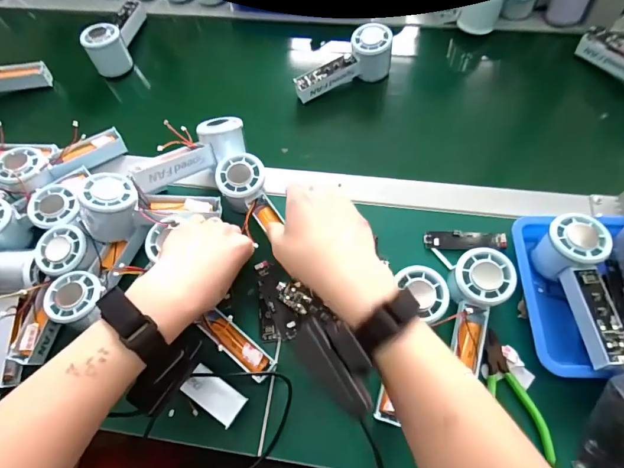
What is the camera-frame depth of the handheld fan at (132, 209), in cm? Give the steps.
Edges: (81, 220), (219, 198)
Real size across the view ≈ 16.2 cm
Apparent size = √((219 - 81)² + (220 - 198)²) = 140 px
Focal length ≈ 400 px
Distance from the camera = focal length × real size / apparent size = 400 × 16.2 / 140 = 46.3 cm
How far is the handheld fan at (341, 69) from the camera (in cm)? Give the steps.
Edges: (293, 79), (391, 49)
Real size across the view ≈ 15.1 cm
Apparent size = √((391 - 293)² + (79 - 49)²) = 102 px
Distance from the camera = focal length × real size / apparent size = 400 × 15.1 / 102 = 59.2 cm
